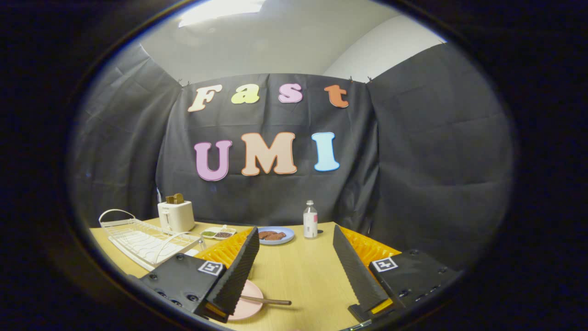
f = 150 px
Query: Where along the depth axis is the blue plate at pixel (x=280, y=242), counting from the camera? Use cm. Format: JSON
Result: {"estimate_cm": 49.9}
Query: How much more depth does the white toaster at pixel (x=176, y=215) have than the wooden table at pixel (x=298, y=271)? Use cm. Format: JSON
Result: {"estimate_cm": 15.3}
Query: The spot at (x=361, y=68) farther than the small divided tray at pixel (x=217, y=232) by? Use cm. Format: JSON
Result: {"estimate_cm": 58.2}
Query: Between the spot at (x=199, y=76) and the small divided tray at pixel (x=217, y=232), what's the distance? Use cm. Format: JSON
Result: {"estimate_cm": 246.7}
Query: Give me the depth of the spot at (x=266, y=167). Use cm. Format: JSON
Result: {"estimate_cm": 92.4}
Query: please estimate depth for the spot at (x=295, y=97)
Use cm. Format: JSON
Result: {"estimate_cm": 103.0}
Query: In the actual world, the white toaster at pixel (x=176, y=215) is how far from the wooden table at pixel (x=298, y=271)? Use cm. Format: JSON
Result: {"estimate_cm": 54.9}
Query: Is the camera more than 200 centimeters away from the spot at (x=228, y=82)? Format: JSON
Result: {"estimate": false}
